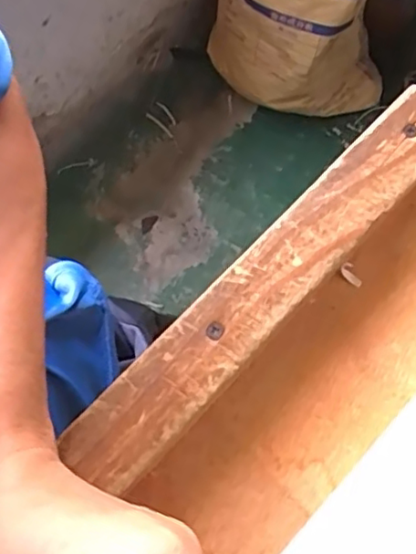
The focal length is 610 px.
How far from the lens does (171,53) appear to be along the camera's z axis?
57.34 inches

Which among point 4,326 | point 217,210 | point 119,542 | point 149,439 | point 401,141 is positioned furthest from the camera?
point 217,210

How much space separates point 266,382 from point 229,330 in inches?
1.91

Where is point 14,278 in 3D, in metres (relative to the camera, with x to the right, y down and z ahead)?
(-0.084, 0.000, 0.267)

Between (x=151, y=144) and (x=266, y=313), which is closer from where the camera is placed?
(x=266, y=313)

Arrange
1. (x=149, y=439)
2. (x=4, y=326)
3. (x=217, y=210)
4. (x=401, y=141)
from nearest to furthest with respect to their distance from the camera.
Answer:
(x=4, y=326), (x=149, y=439), (x=401, y=141), (x=217, y=210)

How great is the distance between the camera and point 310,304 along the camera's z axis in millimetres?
340

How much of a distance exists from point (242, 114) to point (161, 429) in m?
1.255

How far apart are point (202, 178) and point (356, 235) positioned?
1138 mm

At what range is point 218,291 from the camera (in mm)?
300

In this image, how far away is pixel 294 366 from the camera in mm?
330

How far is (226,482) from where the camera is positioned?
317 mm

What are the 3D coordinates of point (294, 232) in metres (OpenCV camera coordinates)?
(0.044, -0.023, 0.306)

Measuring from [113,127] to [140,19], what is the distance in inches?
10.58

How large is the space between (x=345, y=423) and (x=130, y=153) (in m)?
1.201

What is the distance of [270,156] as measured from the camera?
140.0cm

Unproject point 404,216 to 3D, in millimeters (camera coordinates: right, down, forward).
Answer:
(113, -35, 344)

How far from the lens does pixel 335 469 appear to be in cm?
31.8

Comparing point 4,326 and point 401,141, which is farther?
point 401,141

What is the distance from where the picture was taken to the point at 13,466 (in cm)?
22.4

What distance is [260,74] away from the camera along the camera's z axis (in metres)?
1.284

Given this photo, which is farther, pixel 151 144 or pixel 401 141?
pixel 151 144

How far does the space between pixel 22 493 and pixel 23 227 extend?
12.1 centimetres
